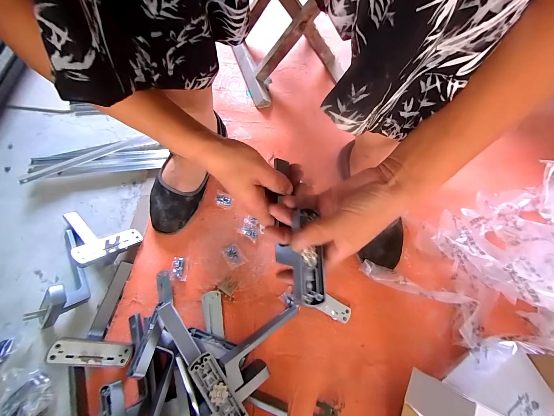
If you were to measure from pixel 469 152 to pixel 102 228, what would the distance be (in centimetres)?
56.4

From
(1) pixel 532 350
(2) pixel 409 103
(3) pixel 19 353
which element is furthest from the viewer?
(3) pixel 19 353

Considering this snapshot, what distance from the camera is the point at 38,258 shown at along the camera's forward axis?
1.468ft

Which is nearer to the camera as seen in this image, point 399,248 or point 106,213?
point 399,248

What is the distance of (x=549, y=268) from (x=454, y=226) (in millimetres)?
135

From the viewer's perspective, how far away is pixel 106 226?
0.47 m

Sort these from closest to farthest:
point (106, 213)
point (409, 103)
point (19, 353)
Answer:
1. point (409, 103)
2. point (19, 353)
3. point (106, 213)

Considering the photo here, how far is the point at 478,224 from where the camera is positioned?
44.8cm

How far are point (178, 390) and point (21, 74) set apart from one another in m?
0.79

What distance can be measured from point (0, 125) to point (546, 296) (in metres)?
1.06

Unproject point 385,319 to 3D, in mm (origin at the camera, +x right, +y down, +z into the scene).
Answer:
(178, 183, 406)

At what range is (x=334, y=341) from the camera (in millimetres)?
404

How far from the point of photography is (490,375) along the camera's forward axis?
340mm

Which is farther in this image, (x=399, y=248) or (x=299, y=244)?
(x=399, y=248)

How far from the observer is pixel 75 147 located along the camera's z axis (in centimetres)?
53.9

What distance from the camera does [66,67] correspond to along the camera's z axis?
0.15 meters

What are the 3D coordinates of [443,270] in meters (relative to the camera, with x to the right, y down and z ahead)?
(0.296, 0.110, 0.440)

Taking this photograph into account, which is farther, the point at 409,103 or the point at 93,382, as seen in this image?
the point at 93,382

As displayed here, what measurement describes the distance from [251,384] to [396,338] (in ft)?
0.77

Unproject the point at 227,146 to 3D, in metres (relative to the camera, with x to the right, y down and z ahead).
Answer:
(-0.053, -0.066, 0.267)

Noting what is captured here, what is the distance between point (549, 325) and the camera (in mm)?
359

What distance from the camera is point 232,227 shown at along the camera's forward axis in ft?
1.53
